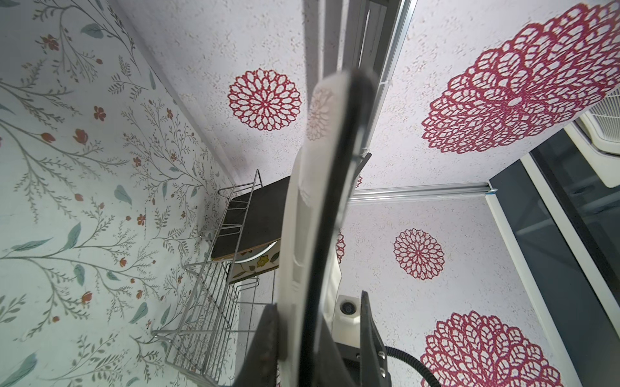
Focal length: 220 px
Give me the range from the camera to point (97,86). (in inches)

10.6 in.

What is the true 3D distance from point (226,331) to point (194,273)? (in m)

0.242 m.

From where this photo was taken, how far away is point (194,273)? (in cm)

43.3 cm.

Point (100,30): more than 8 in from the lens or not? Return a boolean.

True

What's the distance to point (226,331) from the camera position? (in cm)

57.7 cm.

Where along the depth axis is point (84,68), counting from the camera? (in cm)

25.6 cm.

